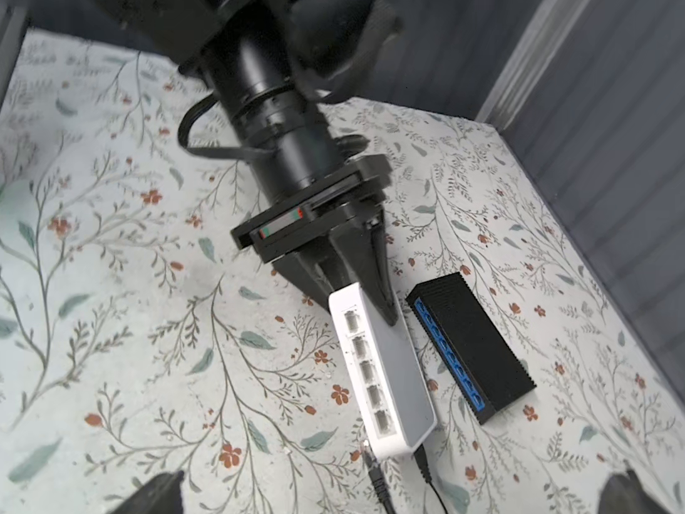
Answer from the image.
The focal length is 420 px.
**Question:** Tell me how far into the scene the small white box sits, measured from the camera. Tell me briefly.
**Answer:** The depth of the small white box is 26.6 cm.

**Question:** How long is the small white box from one end to the other? Tell me briefly.
**Answer:** At full length, the small white box measures close to 10.5 cm.

